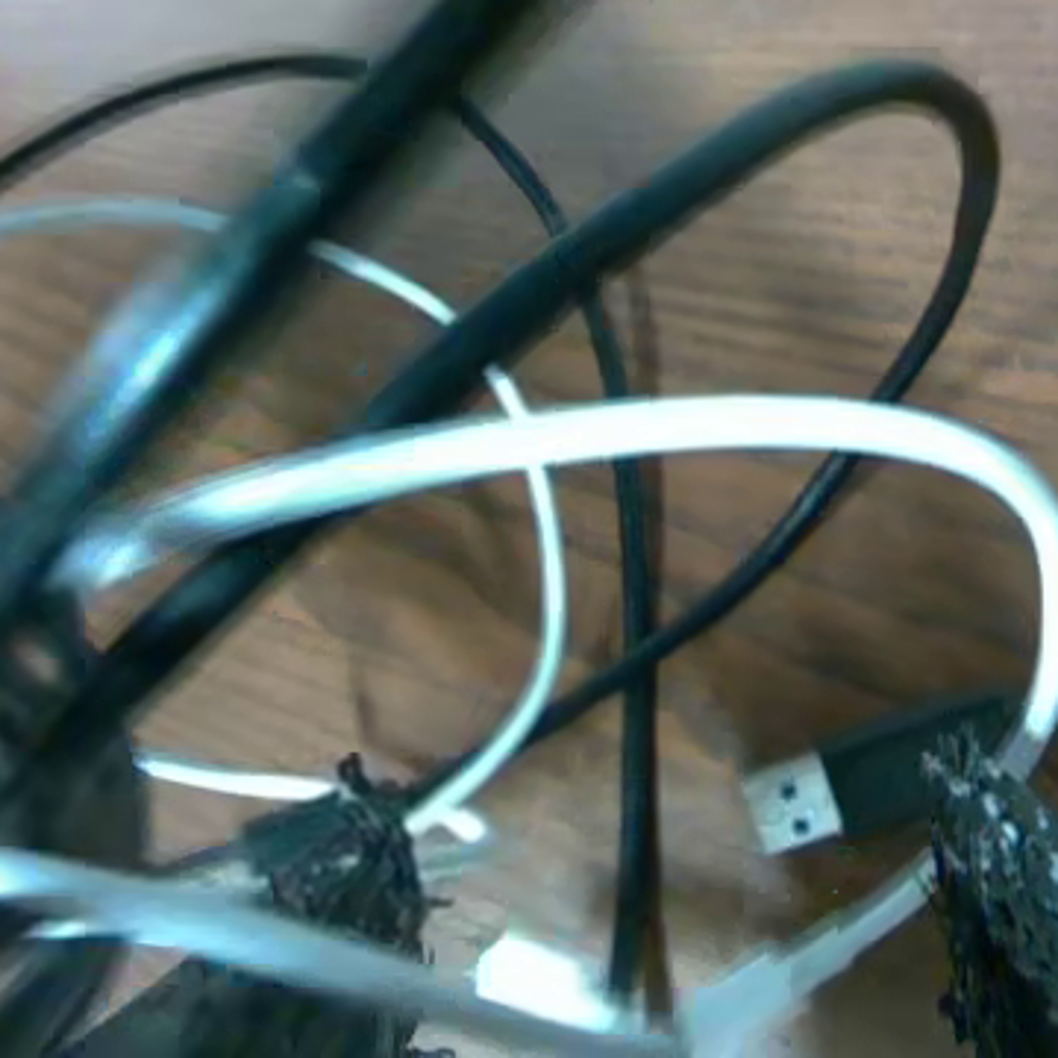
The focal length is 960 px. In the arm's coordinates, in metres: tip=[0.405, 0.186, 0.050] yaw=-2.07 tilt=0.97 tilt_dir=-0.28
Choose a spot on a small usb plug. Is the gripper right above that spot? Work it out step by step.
Small usb plug: at (803, 794)
Going straight down, the gripper lands at: (755, 936)
Offset right in the image ≈ 0.010 m
Offset up in the image ≈ 0.020 m
Image right, in the arm's axes = (cos(yaw), sin(yaw)) = (cos(-2.07), sin(-2.07)) = (-0.479, -0.878)
Image up, in the arm's axes = (-sin(yaw), cos(yaw)) = (0.878, -0.479)
Move = offset right × image right + offset up × image up = 0.010 × (-0.479, -0.878) + 0.020 × (0.878, -0.479) = (0.013, -0.018) m
Goal = tip + move = (0.405, 0.186) + (0.013, -0.018) = (0.418, 0.168) m
Length of the move = √(0.013² + (-0.018)²) = 0.022 m
Lined up (within 0.02 m)? 0.022 ≥ 0.02, so no
